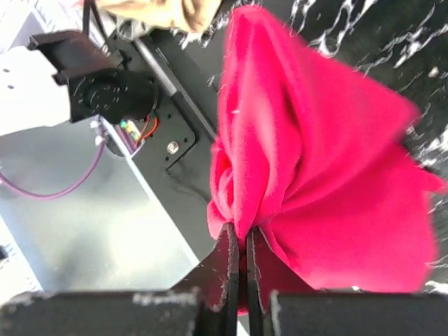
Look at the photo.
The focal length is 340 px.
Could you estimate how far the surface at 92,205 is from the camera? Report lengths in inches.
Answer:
21.8 inches.
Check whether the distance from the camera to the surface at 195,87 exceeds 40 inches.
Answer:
No.
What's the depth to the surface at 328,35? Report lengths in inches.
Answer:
14.2 inches.
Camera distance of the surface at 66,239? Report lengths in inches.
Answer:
23.4 inches.
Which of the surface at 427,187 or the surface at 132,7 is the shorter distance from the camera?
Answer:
The surface at 427,187.
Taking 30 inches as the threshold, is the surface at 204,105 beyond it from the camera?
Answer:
No.
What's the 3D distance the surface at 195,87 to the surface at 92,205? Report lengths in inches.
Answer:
10.3 inches.
